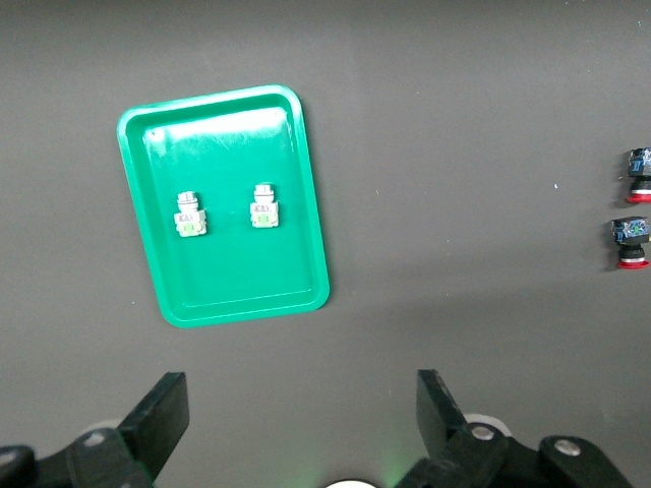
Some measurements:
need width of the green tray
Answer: 263 mm
